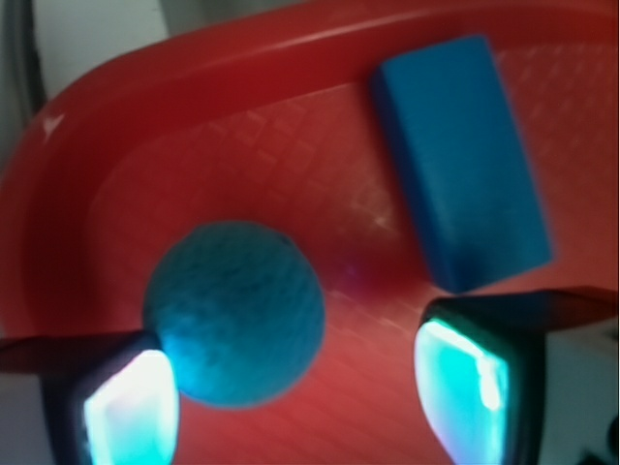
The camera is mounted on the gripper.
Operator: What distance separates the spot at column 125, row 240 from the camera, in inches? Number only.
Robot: 4.1
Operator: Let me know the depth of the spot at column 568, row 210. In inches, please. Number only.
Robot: 4.1
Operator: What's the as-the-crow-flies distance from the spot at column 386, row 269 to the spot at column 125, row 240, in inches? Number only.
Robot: 3.4
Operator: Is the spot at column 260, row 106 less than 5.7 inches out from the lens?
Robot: Yes.
